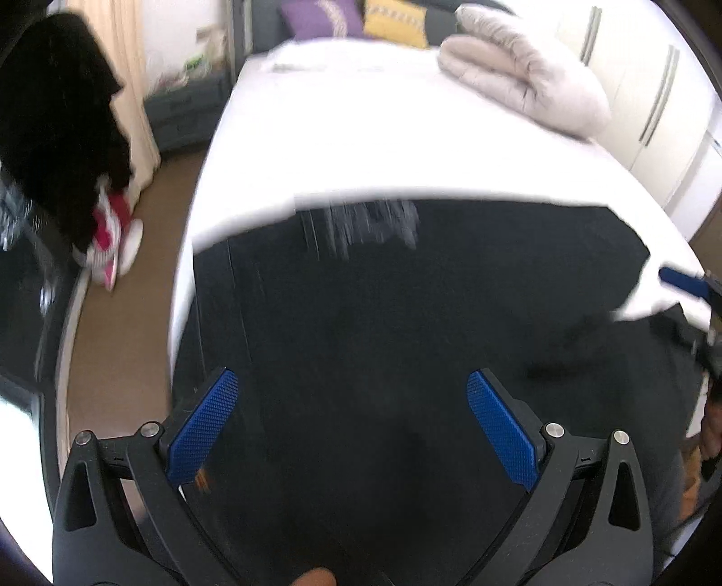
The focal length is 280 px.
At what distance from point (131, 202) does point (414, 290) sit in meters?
1.611

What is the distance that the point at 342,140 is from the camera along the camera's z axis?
405 mm

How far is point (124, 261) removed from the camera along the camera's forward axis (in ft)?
3.013

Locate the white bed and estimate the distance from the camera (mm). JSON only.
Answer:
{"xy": [361, 126], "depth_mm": 446}

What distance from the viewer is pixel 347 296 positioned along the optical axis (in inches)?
8.45

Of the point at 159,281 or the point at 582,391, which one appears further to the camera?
the point at 159,281

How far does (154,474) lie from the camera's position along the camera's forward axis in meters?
0.043

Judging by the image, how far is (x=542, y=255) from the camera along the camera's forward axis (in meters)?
0.274

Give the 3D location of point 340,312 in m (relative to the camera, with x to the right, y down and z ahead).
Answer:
(-0.011, 0.014, 0.206)

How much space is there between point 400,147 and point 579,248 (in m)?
0.318

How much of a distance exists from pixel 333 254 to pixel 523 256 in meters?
0.205

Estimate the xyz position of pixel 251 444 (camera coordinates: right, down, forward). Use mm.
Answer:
(-66, 96, 151)

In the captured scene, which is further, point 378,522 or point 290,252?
point 290,252

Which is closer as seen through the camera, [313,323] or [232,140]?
[313,323]

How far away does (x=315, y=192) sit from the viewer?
316 mm

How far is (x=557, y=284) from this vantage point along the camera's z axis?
24.9cm

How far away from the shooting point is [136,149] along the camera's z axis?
1028 millimetres

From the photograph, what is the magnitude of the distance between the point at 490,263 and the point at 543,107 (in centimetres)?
88.1
